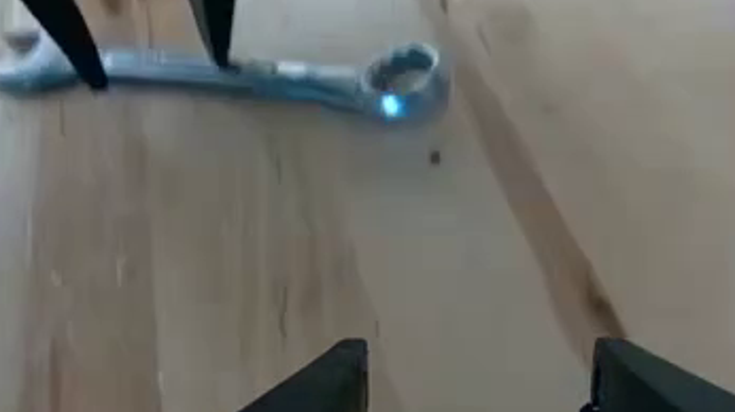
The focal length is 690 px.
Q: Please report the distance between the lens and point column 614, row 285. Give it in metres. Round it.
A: ~0.13 meters.
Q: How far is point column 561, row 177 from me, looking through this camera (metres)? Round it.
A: ~0.15 meters.
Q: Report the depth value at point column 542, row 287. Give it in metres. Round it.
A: ~0.13 meters.
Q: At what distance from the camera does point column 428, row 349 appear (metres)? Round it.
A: ~0.13 meters.
